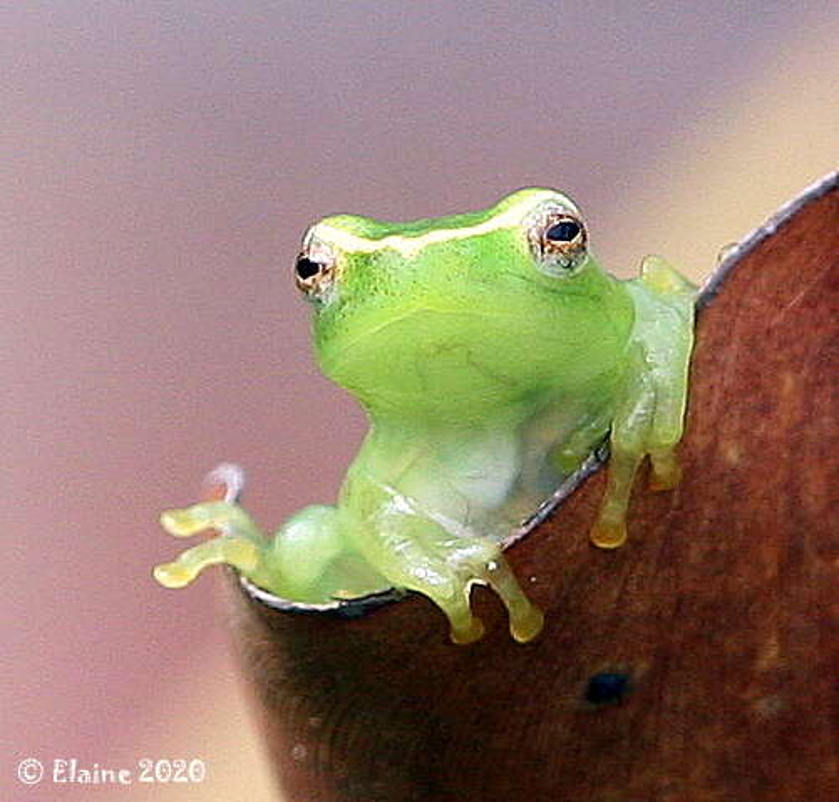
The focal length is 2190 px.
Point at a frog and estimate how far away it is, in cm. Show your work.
Pixel: (466, 404)
Endpoints: (164, 585), (662, 258)
Size in the image = sqrt((662 - 164)**2 + (585 - 258)**2) = 596 px
True size ~ 2.1 cm
Distance from the camera = focal length * true size / size in the image = 2190 * 2.1 / 596 = 7.7 cm
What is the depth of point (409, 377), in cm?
7.8
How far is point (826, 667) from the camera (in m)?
0.063
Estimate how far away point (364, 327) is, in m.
0.076
